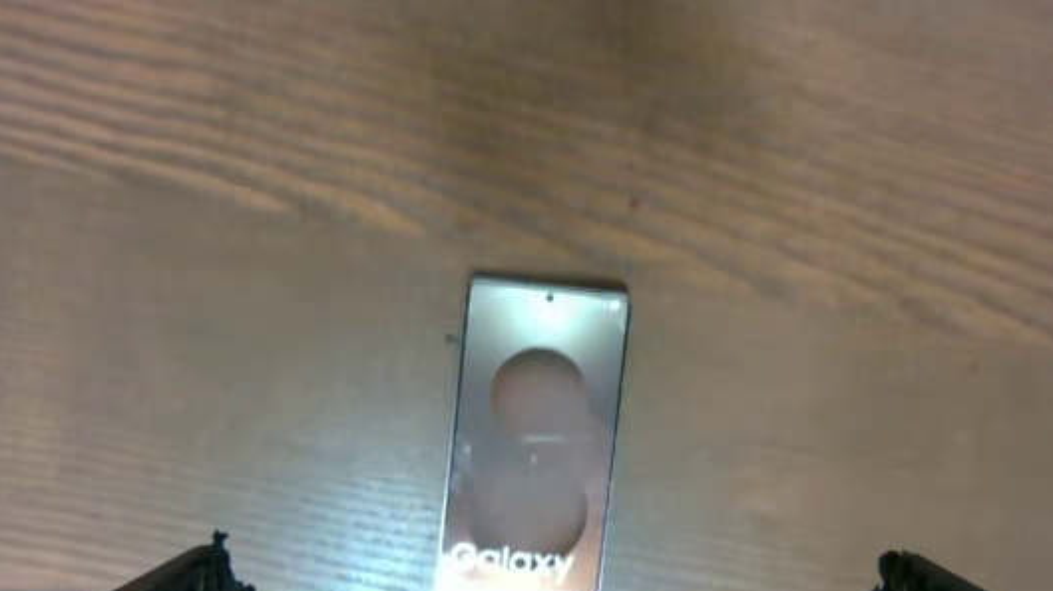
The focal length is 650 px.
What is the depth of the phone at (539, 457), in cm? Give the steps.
True size ≈ 7.5 cm
Edge pixels: (452, 448), (611, 465)
Size in the image = √((611 - 452)² + (465 - 448)²) = 160 px
Depth = focal length × true size / size in the image = 650 × 7.5 / 160 = 30.5 cm
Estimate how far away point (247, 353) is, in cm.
29.1
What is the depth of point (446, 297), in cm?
30.1
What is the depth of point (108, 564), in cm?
28.9
